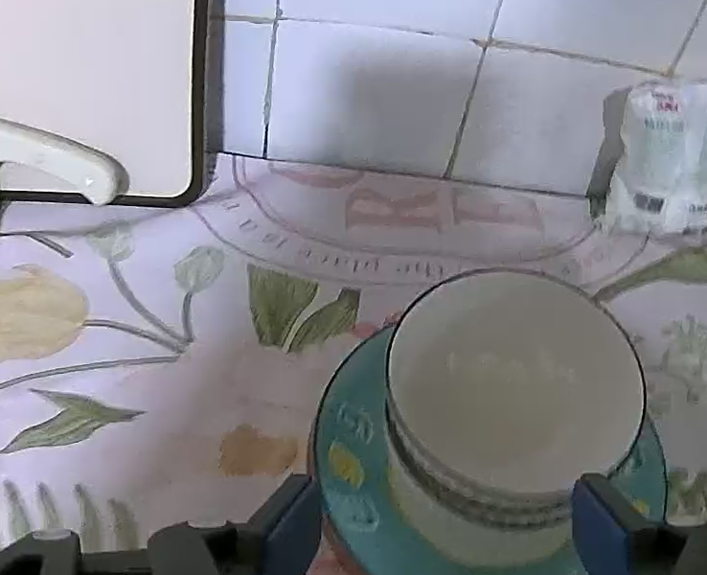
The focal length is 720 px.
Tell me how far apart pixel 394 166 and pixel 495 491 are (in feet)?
1.098

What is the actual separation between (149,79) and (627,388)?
339mm

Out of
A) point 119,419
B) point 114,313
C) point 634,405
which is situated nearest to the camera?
point 634,405

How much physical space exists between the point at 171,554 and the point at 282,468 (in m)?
0.294

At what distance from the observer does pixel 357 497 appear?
0.343m

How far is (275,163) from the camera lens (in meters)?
0.542

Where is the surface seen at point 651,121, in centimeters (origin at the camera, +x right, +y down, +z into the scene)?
(21.1, -12.2, 47.3)

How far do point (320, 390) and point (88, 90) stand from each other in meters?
0.247

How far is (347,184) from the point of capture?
54.0 cm

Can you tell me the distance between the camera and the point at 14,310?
0.424 meters

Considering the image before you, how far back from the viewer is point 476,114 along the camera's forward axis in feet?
1.705

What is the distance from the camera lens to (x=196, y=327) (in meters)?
0.437

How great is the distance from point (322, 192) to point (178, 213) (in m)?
0.107

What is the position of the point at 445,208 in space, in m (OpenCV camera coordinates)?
(0.069, -0.060, 0.537)

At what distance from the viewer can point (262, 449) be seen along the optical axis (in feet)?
1.274

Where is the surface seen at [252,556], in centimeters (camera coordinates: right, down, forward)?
(-1.6, 4.1, 10.4)

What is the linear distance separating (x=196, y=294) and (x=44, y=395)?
0.386 feet

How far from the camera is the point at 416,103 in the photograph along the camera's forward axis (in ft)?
1.683

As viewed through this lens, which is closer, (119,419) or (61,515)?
(61,515)

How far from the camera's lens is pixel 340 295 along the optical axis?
1.531 feet

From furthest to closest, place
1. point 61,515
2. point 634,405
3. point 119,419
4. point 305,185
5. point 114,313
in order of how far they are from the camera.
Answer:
point 305,185
point 114,313
point 119,419
point 61,515
point 634,405

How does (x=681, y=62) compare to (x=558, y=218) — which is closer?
(x=681, y=62)

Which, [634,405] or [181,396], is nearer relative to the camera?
[634,405]
